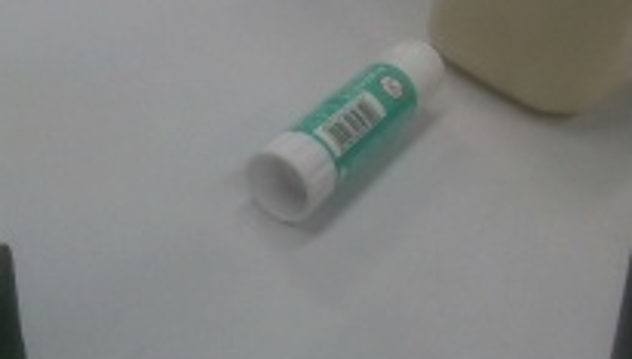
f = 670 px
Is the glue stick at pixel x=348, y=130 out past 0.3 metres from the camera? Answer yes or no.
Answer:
no
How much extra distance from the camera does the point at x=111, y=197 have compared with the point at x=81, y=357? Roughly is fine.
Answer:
0.05 metres
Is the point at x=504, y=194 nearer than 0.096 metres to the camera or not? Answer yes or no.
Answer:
no
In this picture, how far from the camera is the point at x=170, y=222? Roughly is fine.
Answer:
0.20 metres
